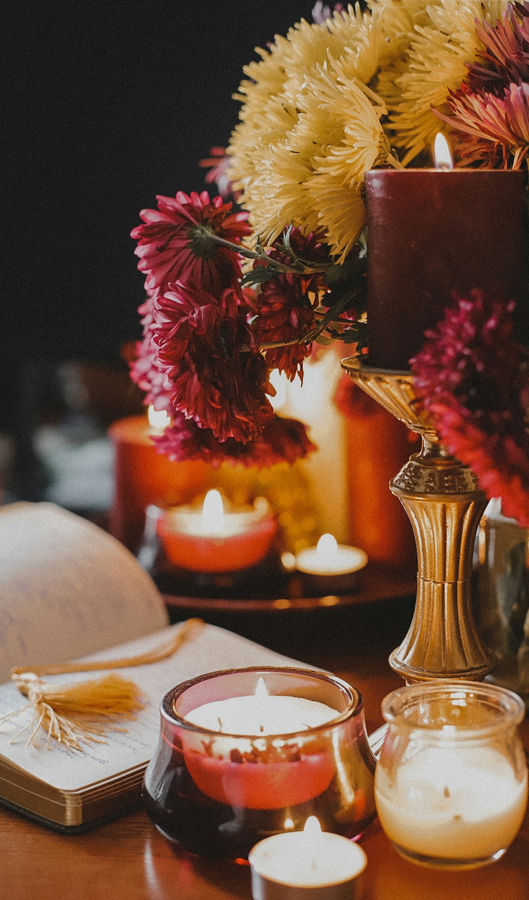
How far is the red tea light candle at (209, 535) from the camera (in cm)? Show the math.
Edges: (156, 530), (276, 530)
Actual size ≈ 9.6 cm
Size in pixels = 276 − 156 = 120 px
Focal length ≈ 950 px
Depth = focal length × actual size ÷ size in pixels = 950 × 9.6 ÷ 120 = 76.0 cm
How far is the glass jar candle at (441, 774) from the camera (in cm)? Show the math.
Edges: (450, 680), (450, 869)
Actual size ≈ 8.2 cm
Size in pixels = 869 − 680 = 189 px
Depth = focal length × actual size ÷ size in pixels = 950 × 8.2 ÷ 189 = 41.2 cm
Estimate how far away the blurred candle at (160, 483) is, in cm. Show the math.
Edges: (135, 415), (135, 553)
Actual size ≈ 13.2 cm
Size in pixels = 553 − 415 = 138 px
Depth = focal length × actual size ÷ size in pixels = 950 × 13.2 ÷ 138 = 90.9 cm
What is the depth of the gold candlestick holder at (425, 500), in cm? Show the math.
Edges: (405, 371), (454, 679)
Actual size ≈ 16.8 cm
Size in pixels = √((454 − 405)² + (679 − 371)²) = 312 px
Depth = focal length × actual size ÷ size in pixels = 950 × 16.8 ÷ 312 = 51.2 cm
